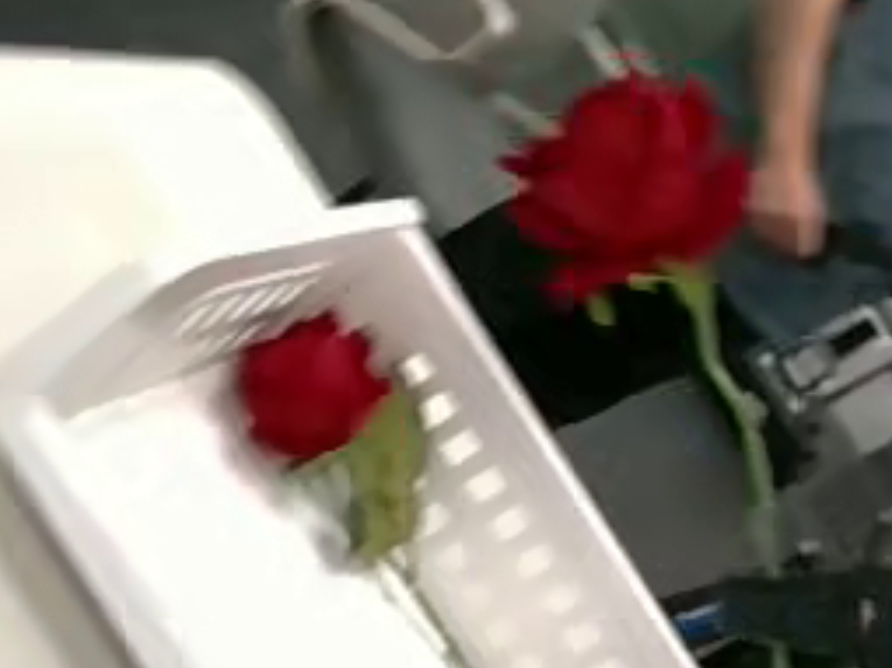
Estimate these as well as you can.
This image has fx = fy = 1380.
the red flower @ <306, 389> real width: 0.069 meters
